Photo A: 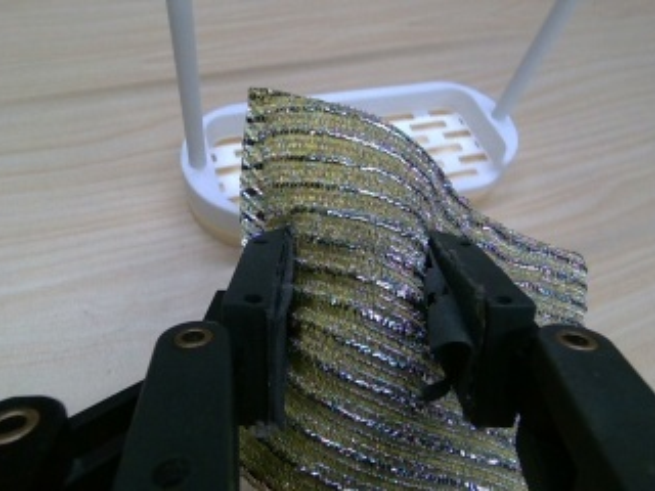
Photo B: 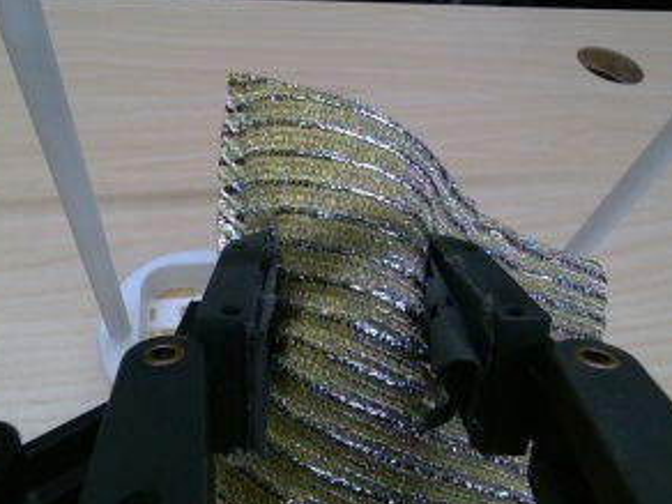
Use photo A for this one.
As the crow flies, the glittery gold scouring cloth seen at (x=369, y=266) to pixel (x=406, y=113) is seventeen centimetres.
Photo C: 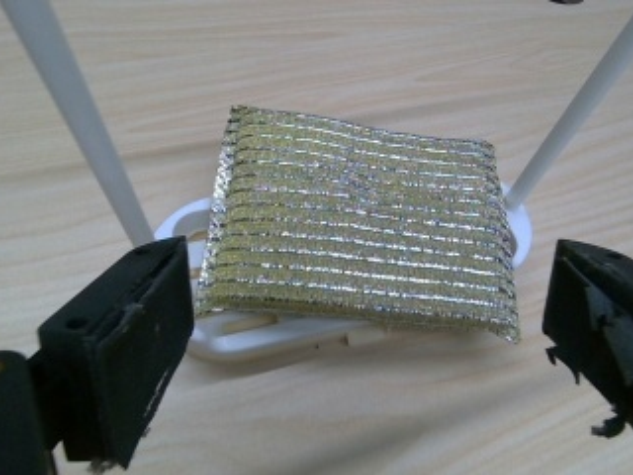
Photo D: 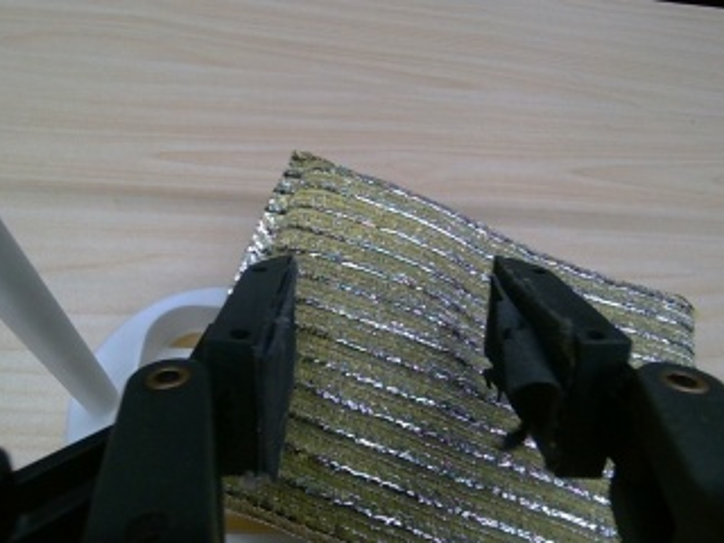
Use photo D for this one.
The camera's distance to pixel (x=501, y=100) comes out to twenty-four centimetres.
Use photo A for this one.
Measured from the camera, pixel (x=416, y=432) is nine centimetres away.
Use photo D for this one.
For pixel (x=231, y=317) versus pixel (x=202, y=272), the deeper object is pixel (x=202, y=272).
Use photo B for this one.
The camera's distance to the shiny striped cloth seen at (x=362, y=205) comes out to ten centimetres.
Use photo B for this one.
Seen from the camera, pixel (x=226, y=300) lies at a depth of eight centimetres.
